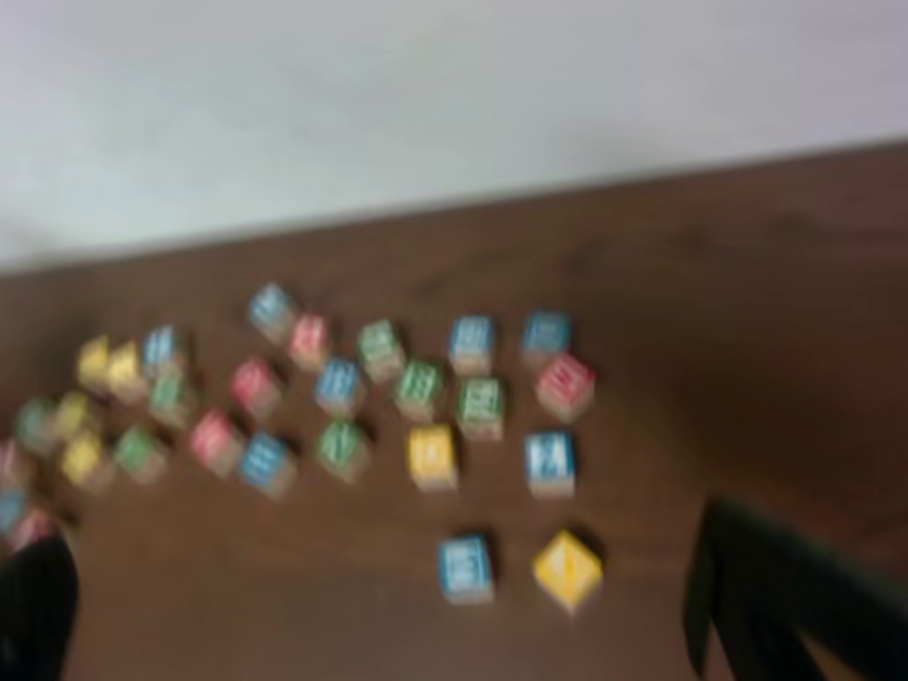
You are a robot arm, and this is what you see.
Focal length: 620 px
the blue cube located at 549,445 depth (from camera):
42.0 cm
gap fingertips the red-bordered cube located at 566,379:
37.6 cm
the blue cube located at 549,445 left-right relation to gripper:
right
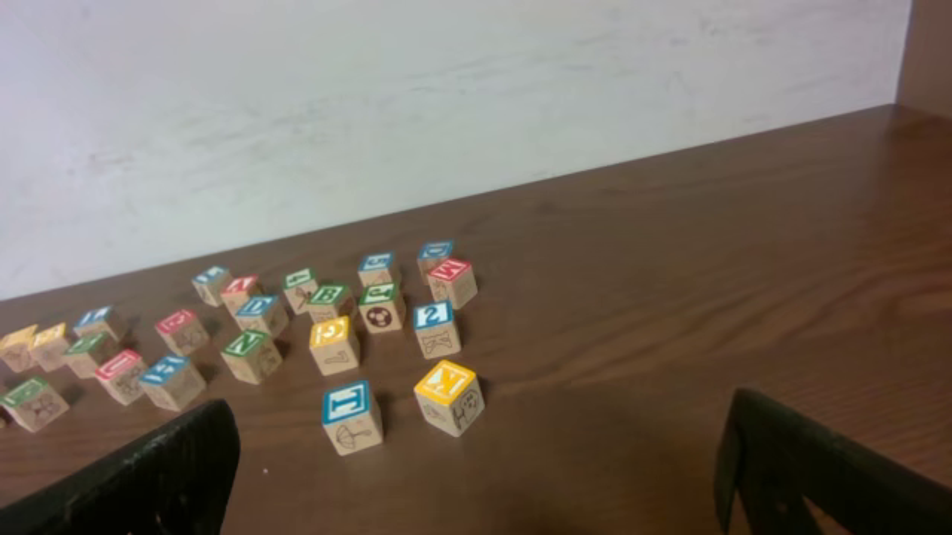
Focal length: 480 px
the cube located at 448,391 depth (from camera):
29.4 cm
the cube located at 448,391 left-right relation to gripper:
left
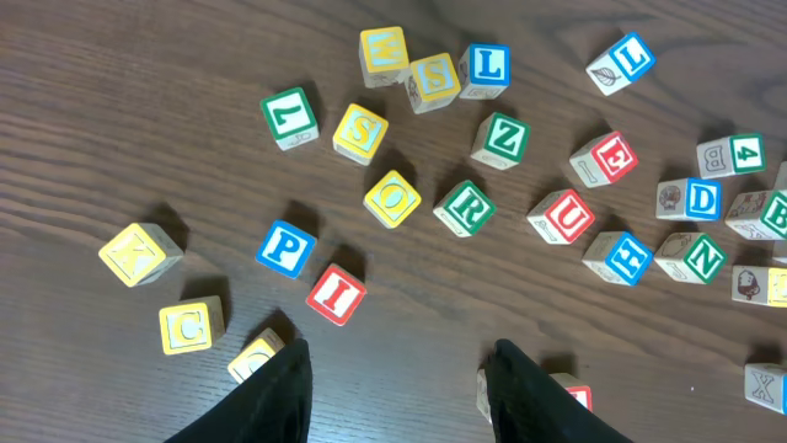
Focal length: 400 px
the red-bordered cube located at 337,294 depth (from camera):
26.6 cm
the red-bordered cube located at 337,294 left-right relation to gripper:
left
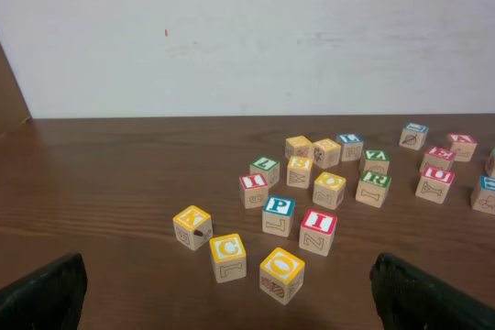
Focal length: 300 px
the cube located at 281,266 depth (from camera):
25.7 cm
the cube located at 281,266 left-right relation to gripper:
right
